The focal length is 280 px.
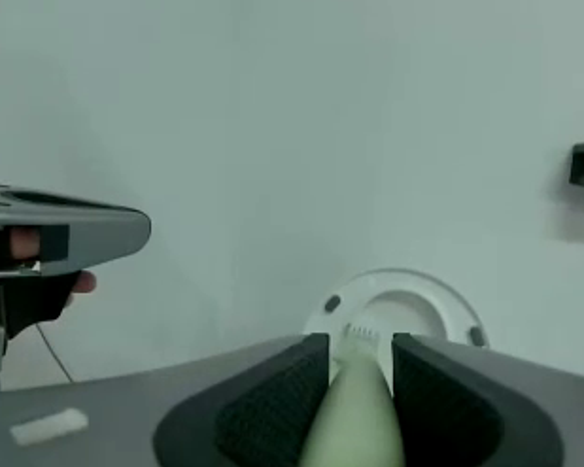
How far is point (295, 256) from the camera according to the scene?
0.907 meters

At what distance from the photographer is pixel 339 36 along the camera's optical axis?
0.684 metres

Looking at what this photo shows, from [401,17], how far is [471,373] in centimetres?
83.1

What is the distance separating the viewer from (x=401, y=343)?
98 mm

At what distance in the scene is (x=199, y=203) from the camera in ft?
2.974

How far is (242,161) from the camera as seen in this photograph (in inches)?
36.69

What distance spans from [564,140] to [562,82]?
0.488ft

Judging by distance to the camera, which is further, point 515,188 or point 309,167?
point 309,167

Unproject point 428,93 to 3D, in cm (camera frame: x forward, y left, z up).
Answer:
(60.4, -33.2, 35.2)

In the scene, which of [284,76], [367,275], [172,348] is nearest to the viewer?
[367,275]

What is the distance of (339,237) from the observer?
0.818m

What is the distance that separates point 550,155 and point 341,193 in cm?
56.3

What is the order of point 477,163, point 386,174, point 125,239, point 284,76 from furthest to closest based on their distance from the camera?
point 284,76 > point 386,174 > point 477,163 > point 125,239

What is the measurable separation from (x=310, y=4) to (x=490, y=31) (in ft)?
1.734

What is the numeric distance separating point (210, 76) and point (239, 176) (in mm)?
330

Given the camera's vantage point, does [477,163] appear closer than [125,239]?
No

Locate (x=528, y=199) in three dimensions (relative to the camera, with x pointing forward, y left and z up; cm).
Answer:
(53.5, -56.4, 6.9)

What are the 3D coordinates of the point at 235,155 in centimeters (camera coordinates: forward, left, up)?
(94.3, 19.4, 25.3)

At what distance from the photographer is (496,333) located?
2.089 ft

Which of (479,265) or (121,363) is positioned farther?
(121,363)

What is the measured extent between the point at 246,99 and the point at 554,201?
946 millimetres

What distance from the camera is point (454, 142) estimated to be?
0.600 meters

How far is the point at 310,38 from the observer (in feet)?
2.385
